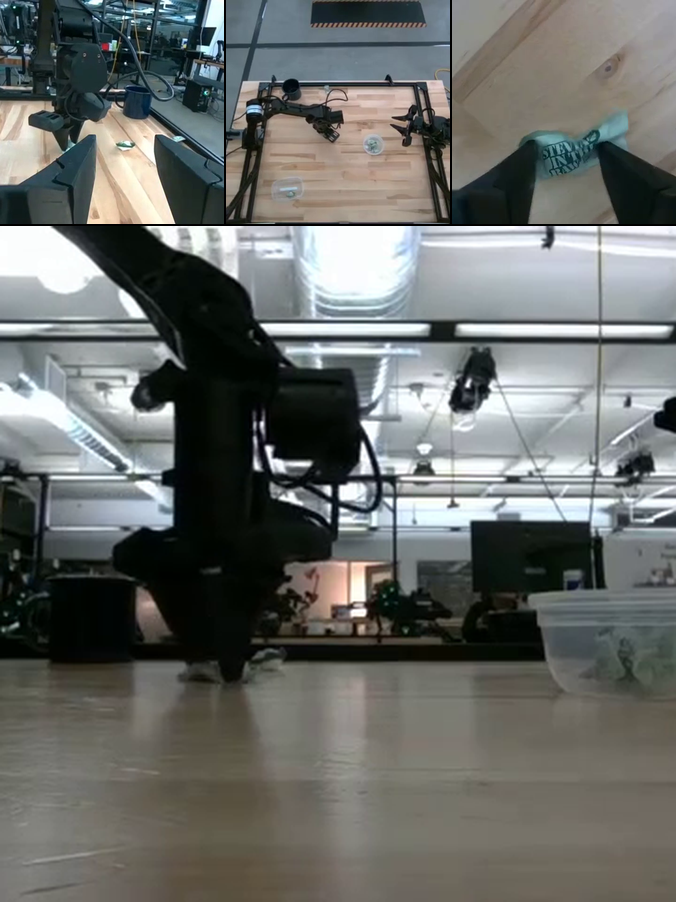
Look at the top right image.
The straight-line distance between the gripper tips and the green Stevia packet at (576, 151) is 0.2 inches.
